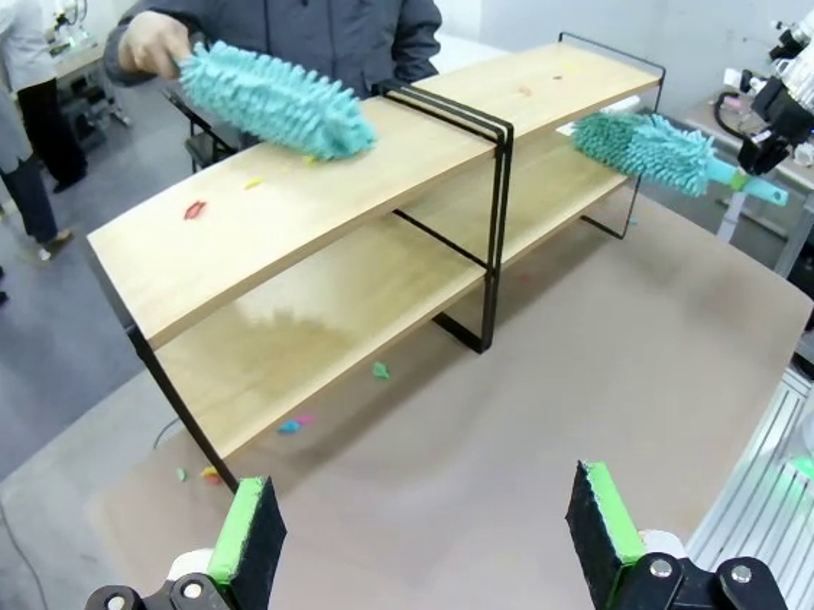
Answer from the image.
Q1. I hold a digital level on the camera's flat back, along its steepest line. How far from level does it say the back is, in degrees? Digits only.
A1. 44

